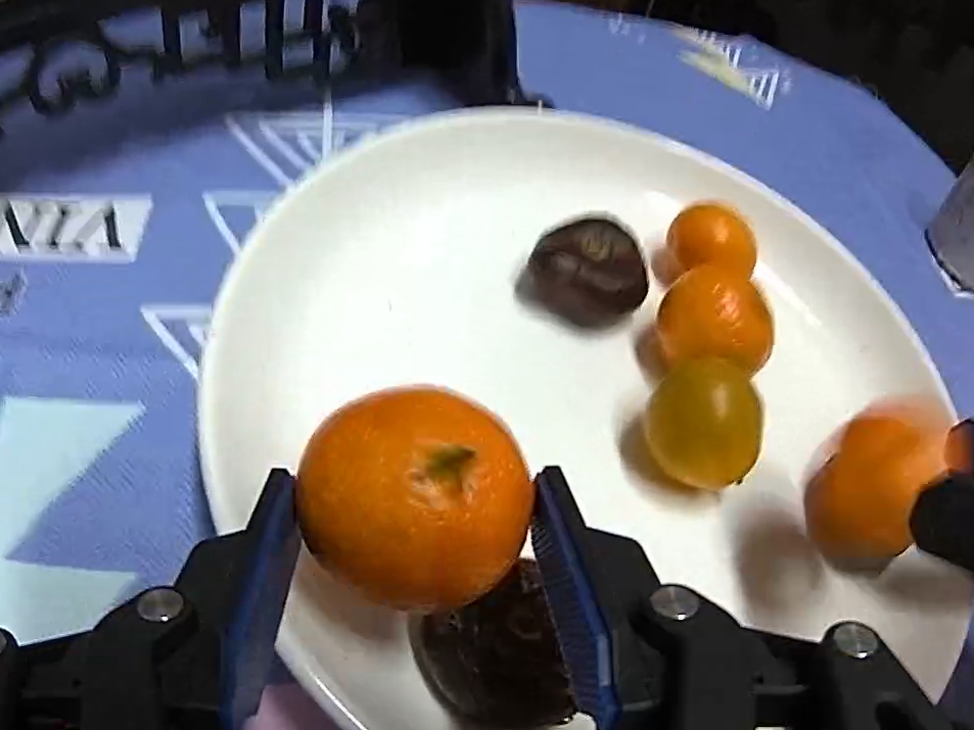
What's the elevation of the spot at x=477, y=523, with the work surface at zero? About 6.2 cm
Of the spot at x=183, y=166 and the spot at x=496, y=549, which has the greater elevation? The spot at x=496, y=549
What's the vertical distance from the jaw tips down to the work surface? About 3.6 cm
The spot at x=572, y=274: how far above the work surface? About 2.4 cm
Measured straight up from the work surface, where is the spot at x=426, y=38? About 3.0 cm
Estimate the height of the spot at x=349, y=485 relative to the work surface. About 6.1 cm
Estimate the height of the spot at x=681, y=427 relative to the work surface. About 2.8 cm
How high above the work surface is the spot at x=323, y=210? About 3.0 cm
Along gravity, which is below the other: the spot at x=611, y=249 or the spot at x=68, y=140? The spot at x=68, y=140
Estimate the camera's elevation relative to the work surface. About 15.8 cm
